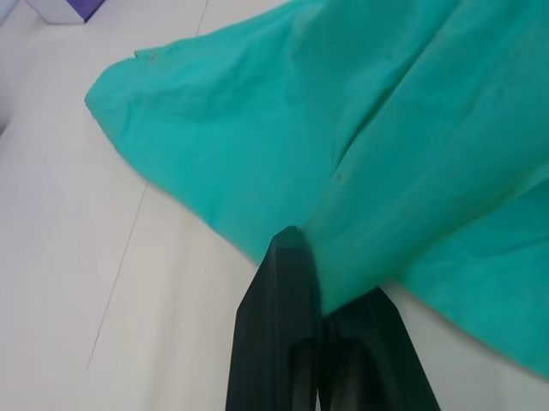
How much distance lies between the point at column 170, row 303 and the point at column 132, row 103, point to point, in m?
Best guess: 0.13 m.
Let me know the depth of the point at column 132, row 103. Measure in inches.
I'd say 8 in.
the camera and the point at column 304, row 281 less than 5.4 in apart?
Yes.
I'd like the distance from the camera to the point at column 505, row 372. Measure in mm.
Roughly 99 mm.
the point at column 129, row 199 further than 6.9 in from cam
Yes.
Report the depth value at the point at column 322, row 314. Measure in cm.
Roughly 6 cm from the viewpoint.
